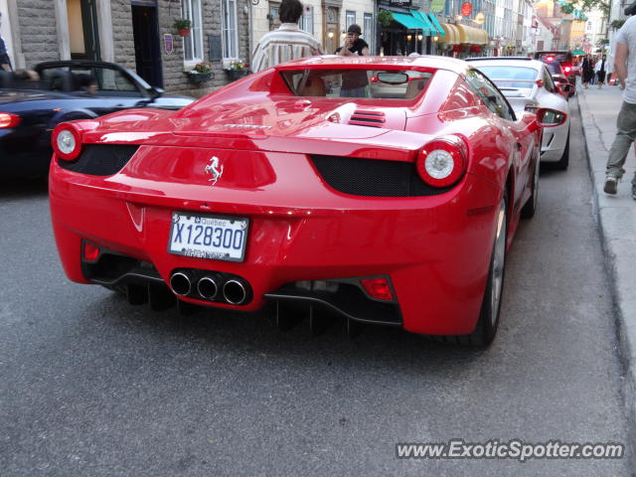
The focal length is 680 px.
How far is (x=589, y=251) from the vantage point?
471cm

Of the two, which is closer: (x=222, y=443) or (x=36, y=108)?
(x=222, y=443)

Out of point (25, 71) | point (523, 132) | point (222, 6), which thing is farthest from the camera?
point (222, 6)

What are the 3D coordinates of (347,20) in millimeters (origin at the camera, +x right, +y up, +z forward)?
(1178, 8762, 27156)

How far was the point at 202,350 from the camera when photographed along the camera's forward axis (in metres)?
2.94

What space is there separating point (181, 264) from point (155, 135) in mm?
540

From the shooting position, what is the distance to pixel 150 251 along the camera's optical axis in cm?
264

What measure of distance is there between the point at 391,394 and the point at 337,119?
43.6 inches

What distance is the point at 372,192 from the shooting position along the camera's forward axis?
2420mm

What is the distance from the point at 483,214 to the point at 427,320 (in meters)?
0.45

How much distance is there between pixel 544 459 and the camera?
7.22 ft

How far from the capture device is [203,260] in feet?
8.41

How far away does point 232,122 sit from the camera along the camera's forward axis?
2.79 m

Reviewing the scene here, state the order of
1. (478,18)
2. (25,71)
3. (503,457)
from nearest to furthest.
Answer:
1. (503,457)
2. (25,71)
3. (478,18)

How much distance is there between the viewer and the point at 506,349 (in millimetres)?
3020

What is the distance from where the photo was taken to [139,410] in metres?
2.44

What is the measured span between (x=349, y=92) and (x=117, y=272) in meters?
1.63

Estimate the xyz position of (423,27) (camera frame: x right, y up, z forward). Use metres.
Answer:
(5.56, 11.10, 35.53)

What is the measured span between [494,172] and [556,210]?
12.1 ft

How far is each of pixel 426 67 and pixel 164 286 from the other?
5.78 ft

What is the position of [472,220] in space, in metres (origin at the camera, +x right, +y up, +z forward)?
(0.57, 0.07, 2.47)

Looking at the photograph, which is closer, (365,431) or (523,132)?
(365,431)

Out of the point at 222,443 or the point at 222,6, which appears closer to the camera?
the point at 222,443
